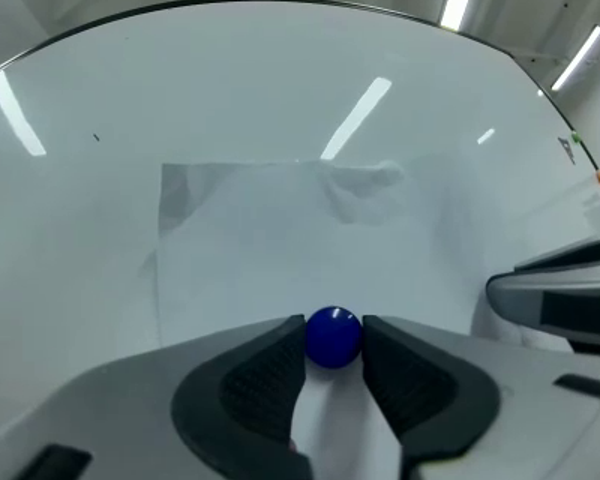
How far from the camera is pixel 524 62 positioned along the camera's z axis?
5.752ft

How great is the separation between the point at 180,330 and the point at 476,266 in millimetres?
185

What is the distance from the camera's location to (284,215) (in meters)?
0.130

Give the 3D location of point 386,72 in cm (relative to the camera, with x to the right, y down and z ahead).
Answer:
(8.8, -17.6, 18.7)

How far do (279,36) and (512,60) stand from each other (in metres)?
0.595

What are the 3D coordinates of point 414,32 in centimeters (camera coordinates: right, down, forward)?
(17.7, -33.4, 24.3)

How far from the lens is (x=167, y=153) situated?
0.444 feet

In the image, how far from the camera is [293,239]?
0.416ft

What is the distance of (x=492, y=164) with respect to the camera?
0.165 meters

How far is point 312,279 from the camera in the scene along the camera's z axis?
0.121m

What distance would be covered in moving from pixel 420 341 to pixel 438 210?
0.336 feet

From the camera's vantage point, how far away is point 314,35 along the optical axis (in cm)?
19.7

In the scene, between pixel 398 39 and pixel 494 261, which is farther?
pixel 398 39

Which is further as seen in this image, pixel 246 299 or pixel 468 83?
pixel 468 83

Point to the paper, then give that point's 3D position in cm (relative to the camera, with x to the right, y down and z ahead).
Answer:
(252, 243), at (-2.6, 0.2, 12.4)

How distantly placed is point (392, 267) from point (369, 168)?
0.227ft

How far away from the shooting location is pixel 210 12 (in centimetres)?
19.9

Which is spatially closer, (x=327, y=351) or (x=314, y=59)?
(x=327, y=351)
